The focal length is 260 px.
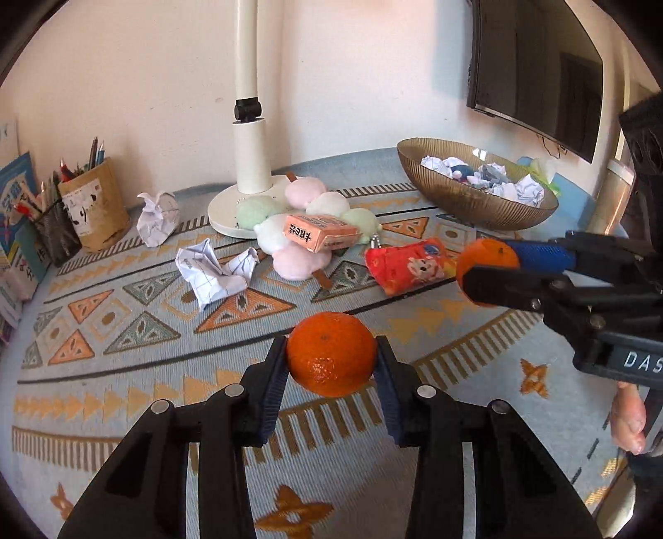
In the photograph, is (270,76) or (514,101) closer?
(270,76)

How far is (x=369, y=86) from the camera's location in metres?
0.338

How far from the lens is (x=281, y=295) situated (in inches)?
8.35

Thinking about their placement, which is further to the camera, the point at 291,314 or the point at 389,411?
the point at 291,314

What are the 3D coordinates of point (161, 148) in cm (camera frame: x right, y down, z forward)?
(-25.5, -19.6, 29.0)

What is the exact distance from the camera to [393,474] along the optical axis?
4.33 inches

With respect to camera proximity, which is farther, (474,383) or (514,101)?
(514,101)

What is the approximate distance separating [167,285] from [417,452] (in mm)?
254

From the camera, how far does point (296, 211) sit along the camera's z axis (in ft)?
0.898

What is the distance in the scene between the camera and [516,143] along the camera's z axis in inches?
20.08

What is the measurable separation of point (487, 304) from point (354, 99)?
39.3 centimetres

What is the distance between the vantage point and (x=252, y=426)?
64mm

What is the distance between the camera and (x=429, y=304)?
0.675 ft

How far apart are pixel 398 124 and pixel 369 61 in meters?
0.136

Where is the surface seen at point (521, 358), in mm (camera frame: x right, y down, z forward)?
(161, 68, 161)

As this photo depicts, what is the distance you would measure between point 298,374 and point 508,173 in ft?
1.603

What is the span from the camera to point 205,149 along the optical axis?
323mm
